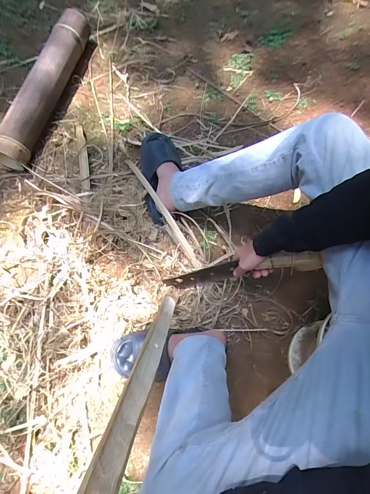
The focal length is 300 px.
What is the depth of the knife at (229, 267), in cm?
71.6
